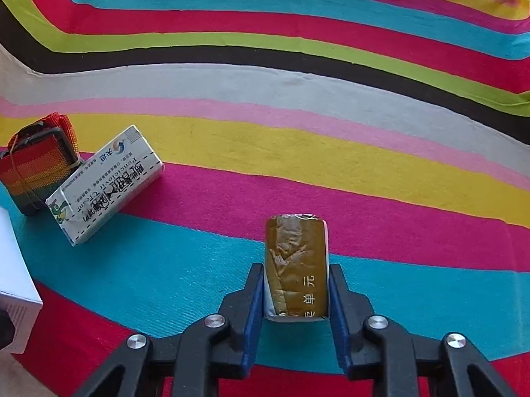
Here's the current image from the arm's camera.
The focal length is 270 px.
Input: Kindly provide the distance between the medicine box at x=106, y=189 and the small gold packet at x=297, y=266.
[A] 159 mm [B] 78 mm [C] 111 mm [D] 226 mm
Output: [C]
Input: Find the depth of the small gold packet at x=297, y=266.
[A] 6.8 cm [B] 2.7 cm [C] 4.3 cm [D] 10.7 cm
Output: [D]
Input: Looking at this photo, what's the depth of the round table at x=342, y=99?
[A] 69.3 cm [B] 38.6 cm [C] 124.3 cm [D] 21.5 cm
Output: [D]
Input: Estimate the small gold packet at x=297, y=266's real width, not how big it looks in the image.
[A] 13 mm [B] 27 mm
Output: [B]
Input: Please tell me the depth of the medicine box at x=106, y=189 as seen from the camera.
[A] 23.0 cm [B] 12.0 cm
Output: [B]
